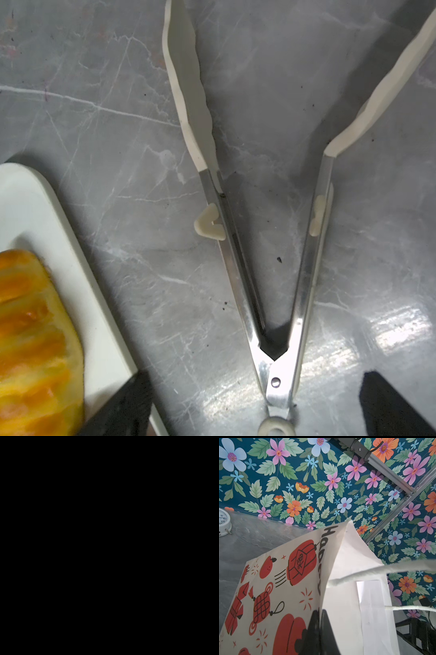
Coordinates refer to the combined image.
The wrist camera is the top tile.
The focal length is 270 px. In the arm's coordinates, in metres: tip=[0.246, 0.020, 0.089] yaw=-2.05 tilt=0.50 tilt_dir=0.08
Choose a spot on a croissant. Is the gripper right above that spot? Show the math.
Croissant: at (18, 345)
Where the gripper would land: (284, 310)
Gap right in the picture ≈ -0.164 m
Gap up in the picture ≈ -0.021 m
Picture right, in the arm's axes = (cos(yaw), sin(yaw)) = (cos(-2.05), sin(-2.05)) = (-0.461, -0.887)
Picture up, in the arm's axes = (-sin(yaw), cos(yaw)) = (0.887, -0.461)
Move = gap right × picture right + gap up × picture up = -0.164 × (-0.461, -0.887) + (-0.021) × (0.887, -0.461) = (0.057, 0.155) m
New position = tip + move = (0.246, 0.020) + (0.057, 0.155) = (0.303, 0.175) m
Distance to move = √(0.057² + 0.155²) = 0.165 m
Lined up (within 0.02 m)? 0.165 ≥ 0.02, so no
